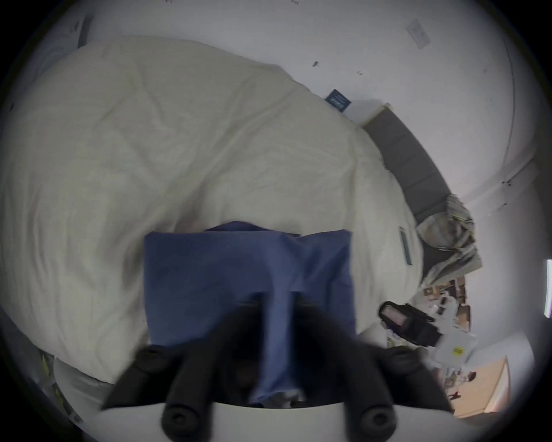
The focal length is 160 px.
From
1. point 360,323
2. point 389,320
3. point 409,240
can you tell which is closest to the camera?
point 389,320

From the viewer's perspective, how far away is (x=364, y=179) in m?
0.514

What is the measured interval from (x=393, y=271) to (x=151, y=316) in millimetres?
566

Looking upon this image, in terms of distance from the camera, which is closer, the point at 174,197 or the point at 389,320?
the point at 174,197

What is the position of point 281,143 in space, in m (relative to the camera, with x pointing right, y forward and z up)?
(0.012, 0.330, 0.170)

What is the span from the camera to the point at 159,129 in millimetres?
181

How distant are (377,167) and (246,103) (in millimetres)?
676

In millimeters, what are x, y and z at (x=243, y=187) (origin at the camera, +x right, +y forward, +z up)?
(-47, 233, 49)

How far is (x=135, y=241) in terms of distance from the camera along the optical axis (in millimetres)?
129

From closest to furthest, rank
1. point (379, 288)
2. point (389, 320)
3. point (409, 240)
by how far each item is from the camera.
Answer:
point (389, 320), point (379, 288), point (409, 240)

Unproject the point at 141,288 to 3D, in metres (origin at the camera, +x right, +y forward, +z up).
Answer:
(-0.134, 0.118, -0.067)

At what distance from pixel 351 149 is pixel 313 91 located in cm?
65.2

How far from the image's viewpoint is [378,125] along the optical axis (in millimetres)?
890

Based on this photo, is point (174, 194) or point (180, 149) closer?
point (174, 194)

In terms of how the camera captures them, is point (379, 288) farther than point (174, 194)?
Yes

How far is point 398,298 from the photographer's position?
382mm

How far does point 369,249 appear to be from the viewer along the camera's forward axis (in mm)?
360

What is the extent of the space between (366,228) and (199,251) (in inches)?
15.79

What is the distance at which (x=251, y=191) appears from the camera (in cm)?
23.8

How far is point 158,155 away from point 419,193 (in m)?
1.023

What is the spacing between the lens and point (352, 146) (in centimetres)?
59.3

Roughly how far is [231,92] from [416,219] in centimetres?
93.8

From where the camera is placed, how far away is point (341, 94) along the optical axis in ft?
2.829
